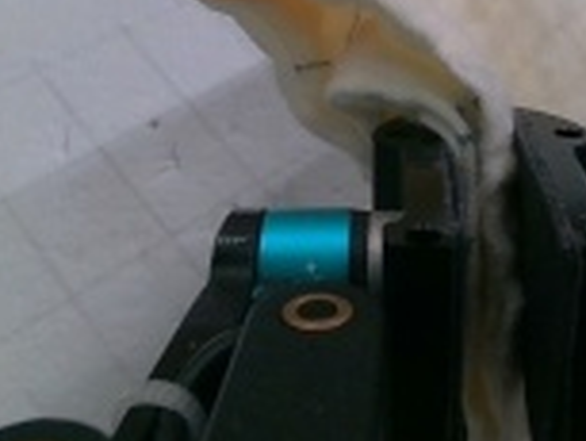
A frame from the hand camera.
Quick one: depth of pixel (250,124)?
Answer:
Its depth is about 17.4 cm.
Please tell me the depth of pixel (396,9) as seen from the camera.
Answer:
It's 11.4 cm away.
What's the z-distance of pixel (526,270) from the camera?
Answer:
Close to 9.2 cm.
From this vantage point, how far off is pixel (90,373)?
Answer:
Close to 14.5 cm.
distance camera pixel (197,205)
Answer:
Roughly 16.3 cm.
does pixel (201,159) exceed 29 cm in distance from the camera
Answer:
no
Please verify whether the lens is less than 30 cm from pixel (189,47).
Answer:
yes
